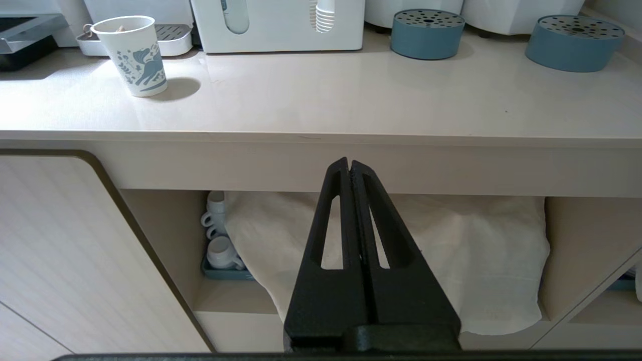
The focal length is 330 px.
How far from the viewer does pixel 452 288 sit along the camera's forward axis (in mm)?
681

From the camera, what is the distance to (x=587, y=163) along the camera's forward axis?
40.1cm

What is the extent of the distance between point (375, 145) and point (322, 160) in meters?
0.069

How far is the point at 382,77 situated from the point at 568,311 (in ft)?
2.045

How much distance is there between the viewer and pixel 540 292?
73.3cm

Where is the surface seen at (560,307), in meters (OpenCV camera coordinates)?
(0.501, 0.260, 0.680)

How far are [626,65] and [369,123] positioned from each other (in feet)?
1.479

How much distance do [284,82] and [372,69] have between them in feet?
0.471

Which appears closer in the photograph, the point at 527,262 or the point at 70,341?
the point at 527,262

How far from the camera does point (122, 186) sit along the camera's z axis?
46.8cm

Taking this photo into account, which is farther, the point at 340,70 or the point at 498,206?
the point at 498,206

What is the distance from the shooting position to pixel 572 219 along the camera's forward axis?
645 mm

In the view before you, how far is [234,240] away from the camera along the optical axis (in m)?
0.712

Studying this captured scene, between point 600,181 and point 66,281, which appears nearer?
point 600,181

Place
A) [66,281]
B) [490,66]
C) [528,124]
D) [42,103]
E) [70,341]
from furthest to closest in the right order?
[70,341]
[66,281]
[490,66]
[42,103]
[528,124]

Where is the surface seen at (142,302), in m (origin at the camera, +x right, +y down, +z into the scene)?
(-0.373, 0.246, 0.675)

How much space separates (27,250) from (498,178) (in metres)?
0.762

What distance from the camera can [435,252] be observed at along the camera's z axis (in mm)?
669

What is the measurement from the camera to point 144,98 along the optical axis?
45.2 cm

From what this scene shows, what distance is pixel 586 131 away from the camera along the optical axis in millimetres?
385

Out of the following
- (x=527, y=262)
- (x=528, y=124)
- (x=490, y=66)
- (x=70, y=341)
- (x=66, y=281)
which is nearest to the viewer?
(x=528, y=124)

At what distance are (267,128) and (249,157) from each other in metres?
0.046

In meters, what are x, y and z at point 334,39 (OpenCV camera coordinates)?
(0.021, -0.243, 0.552)
